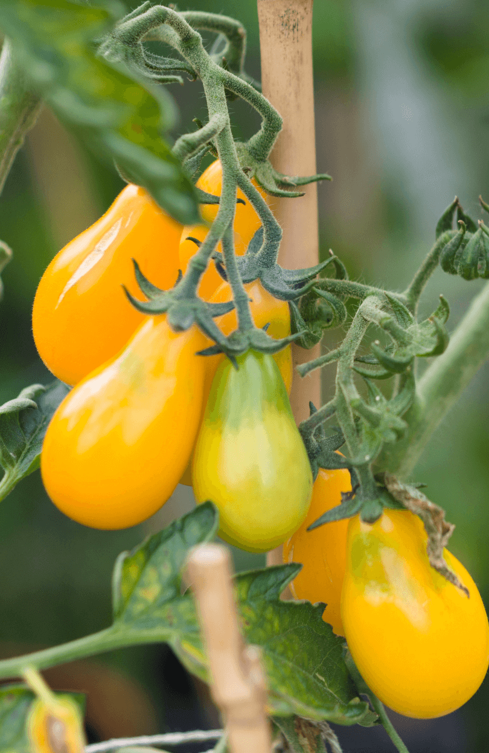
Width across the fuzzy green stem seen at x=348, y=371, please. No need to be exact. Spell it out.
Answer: Three millimetres.
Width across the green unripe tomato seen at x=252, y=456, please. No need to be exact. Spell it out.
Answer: Twenty-three millimetres.
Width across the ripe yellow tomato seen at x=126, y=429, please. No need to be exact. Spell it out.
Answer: Twenty-eight millimetres.
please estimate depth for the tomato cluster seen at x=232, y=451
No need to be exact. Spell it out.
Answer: One hundred ninety-eight millimetres.
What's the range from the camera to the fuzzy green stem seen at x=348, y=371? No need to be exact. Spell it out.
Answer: Two hundred fifteen millimetres.
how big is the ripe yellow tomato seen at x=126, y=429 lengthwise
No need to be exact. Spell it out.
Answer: Forty-six millimetres.
